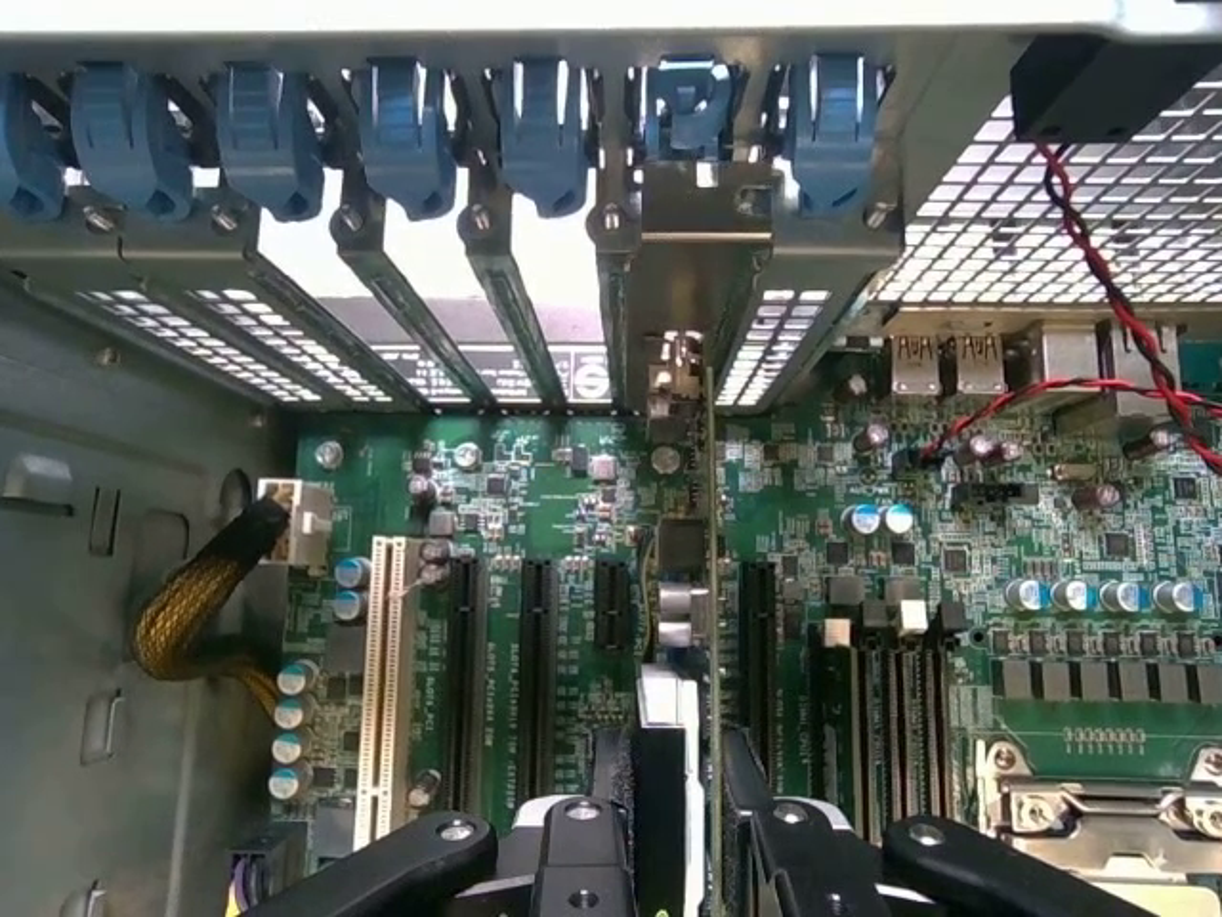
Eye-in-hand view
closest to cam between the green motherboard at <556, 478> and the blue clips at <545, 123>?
the blue clips
